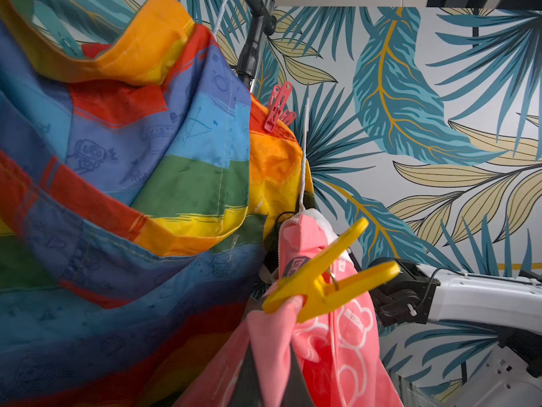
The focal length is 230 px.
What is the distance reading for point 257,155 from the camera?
0.960 feet

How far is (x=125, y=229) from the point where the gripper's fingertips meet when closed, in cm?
12.2

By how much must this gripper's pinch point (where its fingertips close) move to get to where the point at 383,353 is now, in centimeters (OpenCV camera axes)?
(35.7, 39.2, 62.7)

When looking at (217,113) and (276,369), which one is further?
(217,113)

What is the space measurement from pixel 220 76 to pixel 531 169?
2.409ft

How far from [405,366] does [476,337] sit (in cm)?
20.8

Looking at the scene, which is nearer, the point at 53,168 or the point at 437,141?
the point at 53,168

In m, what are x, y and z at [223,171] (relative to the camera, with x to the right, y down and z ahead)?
(-0.048, -0.030, 0.228)

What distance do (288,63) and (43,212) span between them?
0.802 m

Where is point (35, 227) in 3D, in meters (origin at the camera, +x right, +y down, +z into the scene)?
(-0.158, 0.015, 0.151)

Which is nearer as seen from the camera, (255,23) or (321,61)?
(255,23)

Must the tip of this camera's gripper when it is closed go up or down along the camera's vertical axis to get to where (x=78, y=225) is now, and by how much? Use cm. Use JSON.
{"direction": "up", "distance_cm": 3.6}

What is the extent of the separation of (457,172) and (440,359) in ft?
1.627

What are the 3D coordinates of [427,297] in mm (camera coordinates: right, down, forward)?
(202, 113, 296)

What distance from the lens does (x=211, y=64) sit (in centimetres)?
20.8

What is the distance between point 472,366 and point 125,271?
0.878m

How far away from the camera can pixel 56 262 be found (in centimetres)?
16.3

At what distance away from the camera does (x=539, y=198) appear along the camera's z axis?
0.538 m

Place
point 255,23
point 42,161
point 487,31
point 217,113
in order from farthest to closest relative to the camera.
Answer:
1. point 487,31
2. point 255,23
3. point 217,113
4. point 42,161

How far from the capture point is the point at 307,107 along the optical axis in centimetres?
75.7

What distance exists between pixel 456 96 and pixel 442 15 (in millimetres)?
196

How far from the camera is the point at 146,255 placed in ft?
0.566

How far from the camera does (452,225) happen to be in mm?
612

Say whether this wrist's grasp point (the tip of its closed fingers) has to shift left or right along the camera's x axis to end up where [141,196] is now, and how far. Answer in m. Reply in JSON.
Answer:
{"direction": "left", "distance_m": 0.105}

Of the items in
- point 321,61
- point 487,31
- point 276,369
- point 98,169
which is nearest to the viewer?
point 276,369

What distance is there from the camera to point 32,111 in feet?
0.473

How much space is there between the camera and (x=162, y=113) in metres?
0.185
